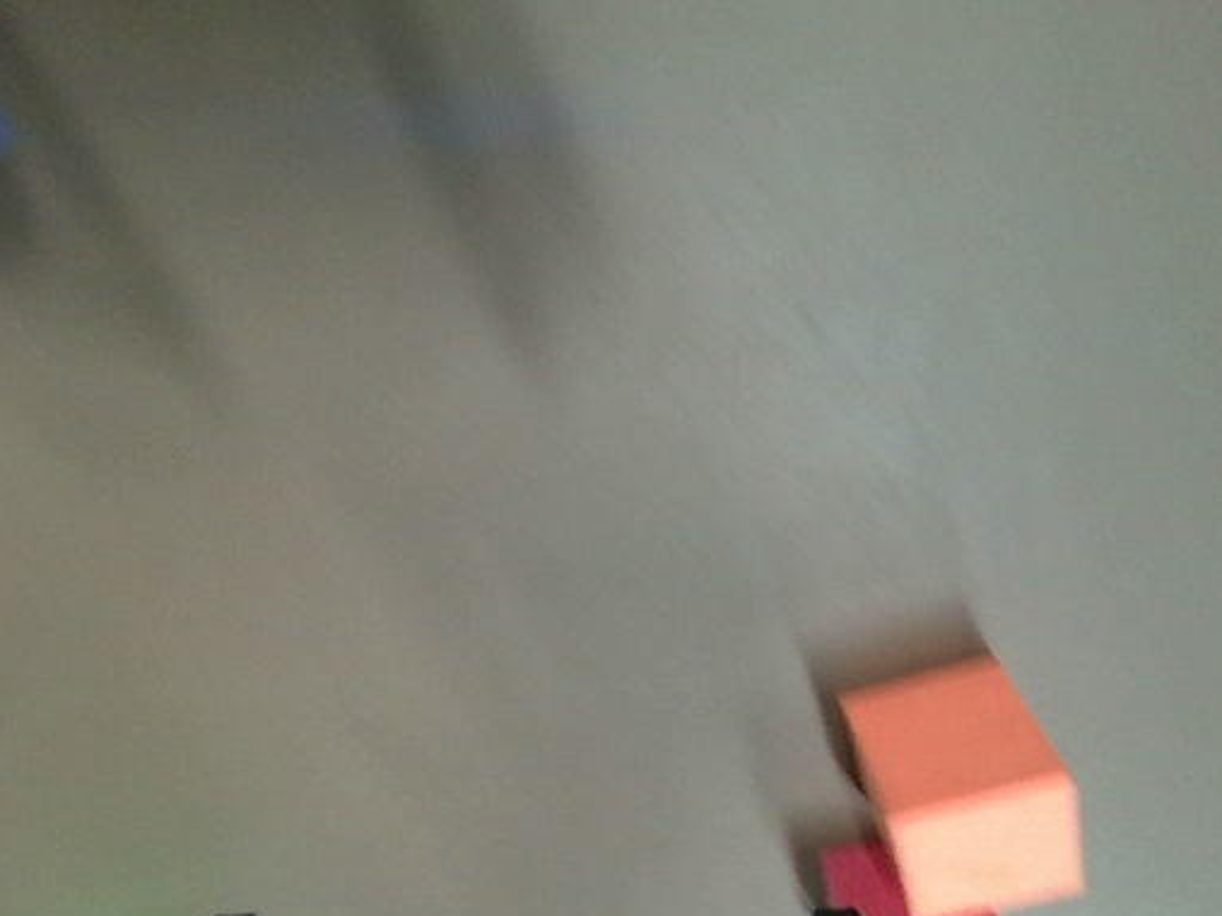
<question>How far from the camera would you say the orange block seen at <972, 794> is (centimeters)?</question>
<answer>The depth is 30.4 centimeters.</answer>
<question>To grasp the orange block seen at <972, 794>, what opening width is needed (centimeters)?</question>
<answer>Around 5.9 centimeters, I'd say.</answer>
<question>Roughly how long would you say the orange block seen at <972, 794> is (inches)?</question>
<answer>It's 3.5 inches long.</answer>
